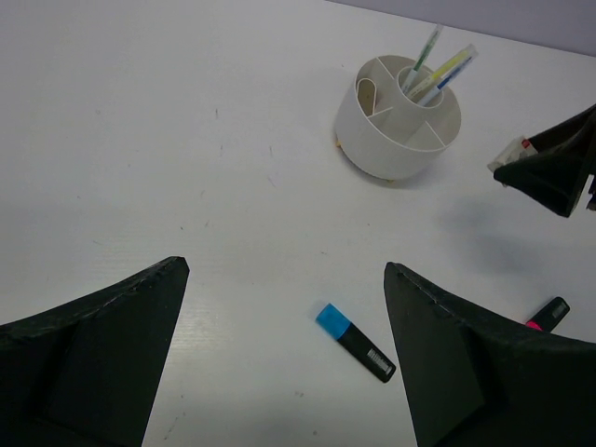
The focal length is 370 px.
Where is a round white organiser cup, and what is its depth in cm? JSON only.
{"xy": [392, 143], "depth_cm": 41.9}
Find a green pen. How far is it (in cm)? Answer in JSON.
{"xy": [435, 34], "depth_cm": 41.0}
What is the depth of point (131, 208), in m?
0.41
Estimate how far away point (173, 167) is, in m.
0.44
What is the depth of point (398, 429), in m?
0.39
